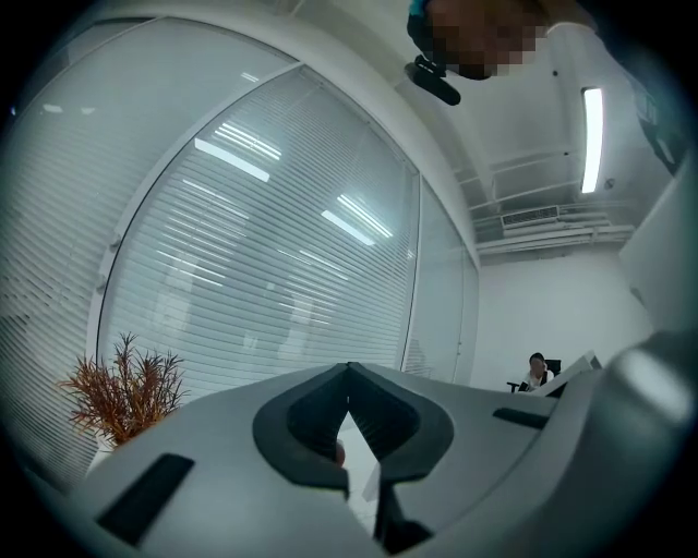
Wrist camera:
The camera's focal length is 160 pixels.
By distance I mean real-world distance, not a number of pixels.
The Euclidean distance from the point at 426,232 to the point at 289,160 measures 35.2 inches.
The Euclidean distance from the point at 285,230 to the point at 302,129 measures 17.9 inches.
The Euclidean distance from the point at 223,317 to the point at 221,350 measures 3.2 inches.
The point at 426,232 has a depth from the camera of 39.4 inches.
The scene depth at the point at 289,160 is 18.5 inches.
